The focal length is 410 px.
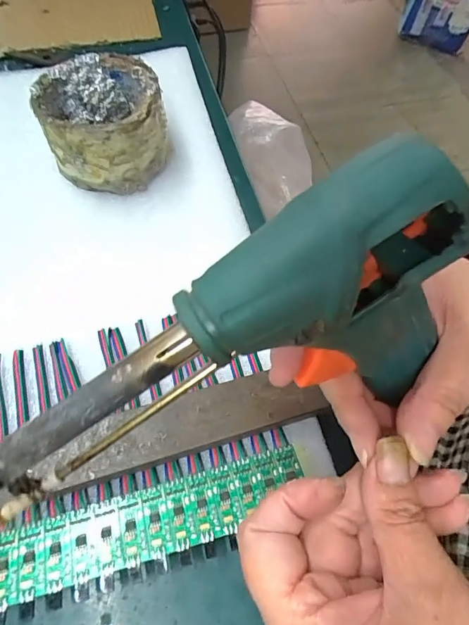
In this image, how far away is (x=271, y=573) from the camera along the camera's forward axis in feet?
0.466

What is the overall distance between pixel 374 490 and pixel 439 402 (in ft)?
0.138

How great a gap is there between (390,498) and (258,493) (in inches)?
3.13

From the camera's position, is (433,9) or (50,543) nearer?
(50,543)

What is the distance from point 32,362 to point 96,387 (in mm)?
142

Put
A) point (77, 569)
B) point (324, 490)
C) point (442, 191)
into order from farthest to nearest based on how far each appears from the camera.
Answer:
point (77, 569) > point (324, 490) > point (442, 191)

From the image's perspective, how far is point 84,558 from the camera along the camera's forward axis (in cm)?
19.6

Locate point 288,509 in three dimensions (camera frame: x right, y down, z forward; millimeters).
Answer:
(21, 75, 157)

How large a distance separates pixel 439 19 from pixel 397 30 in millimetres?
179

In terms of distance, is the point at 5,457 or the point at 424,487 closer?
the point at 5,457

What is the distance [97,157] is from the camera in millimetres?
280

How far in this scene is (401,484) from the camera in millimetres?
153

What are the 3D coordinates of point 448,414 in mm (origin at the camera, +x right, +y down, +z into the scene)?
(83, 40, 160)

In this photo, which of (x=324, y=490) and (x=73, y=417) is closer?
(x=73, y=417)

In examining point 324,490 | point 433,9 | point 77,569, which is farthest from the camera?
point 433,9

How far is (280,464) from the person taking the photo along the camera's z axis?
22.1cm

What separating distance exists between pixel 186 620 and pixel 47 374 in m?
0.148

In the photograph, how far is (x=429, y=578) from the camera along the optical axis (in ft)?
0.426

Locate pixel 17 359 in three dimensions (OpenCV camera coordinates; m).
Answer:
(-0.129, 0.028, 0.245)

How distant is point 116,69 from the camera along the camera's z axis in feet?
0.974

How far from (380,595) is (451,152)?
1.767 metres

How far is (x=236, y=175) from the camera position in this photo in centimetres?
33.5

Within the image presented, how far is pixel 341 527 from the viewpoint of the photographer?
16.3 centimetres
